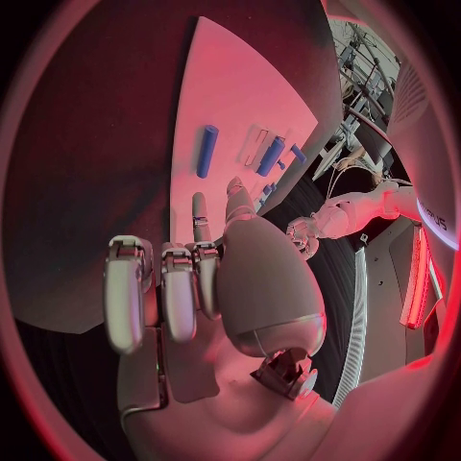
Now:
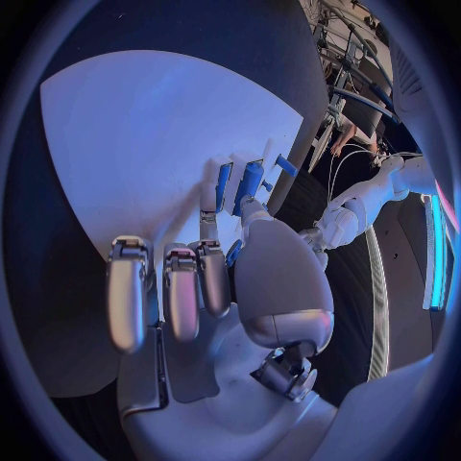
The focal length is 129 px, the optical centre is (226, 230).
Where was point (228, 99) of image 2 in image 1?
[275, 89]
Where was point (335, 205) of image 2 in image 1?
[331, 202]
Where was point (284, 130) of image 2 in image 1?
[301, 126]
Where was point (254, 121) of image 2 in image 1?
[285, 110]
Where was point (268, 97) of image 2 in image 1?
[296, 97]
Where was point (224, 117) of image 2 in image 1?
[270, 99]
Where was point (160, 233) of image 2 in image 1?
[211, 158]
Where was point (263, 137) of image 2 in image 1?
[287, 124]
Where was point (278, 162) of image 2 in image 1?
[292, 150]
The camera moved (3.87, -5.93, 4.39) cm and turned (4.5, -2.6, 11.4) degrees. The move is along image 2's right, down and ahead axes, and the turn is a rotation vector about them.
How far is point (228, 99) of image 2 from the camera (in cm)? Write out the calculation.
Match in image 1: (275, 89)
Lens distortion: too large to triangulate
Depth ≈ 8.8 cm
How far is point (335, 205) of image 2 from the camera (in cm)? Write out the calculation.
Match in image 1: (331, 202)
Lens distortion: too large to triangulate
Depth ≈ 29.3 cm
